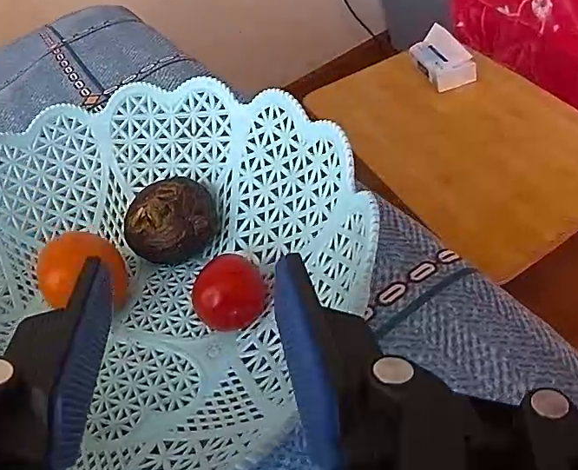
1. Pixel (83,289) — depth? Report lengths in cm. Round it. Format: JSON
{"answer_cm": 10}
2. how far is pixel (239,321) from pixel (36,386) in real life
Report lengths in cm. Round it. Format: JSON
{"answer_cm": 12}
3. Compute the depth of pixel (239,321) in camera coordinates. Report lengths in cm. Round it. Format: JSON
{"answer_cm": 19}
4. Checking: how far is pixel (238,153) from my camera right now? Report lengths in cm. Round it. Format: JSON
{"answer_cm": 23}
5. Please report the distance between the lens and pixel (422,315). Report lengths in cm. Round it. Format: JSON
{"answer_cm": 19}
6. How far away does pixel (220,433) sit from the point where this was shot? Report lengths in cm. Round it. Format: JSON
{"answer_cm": 16}
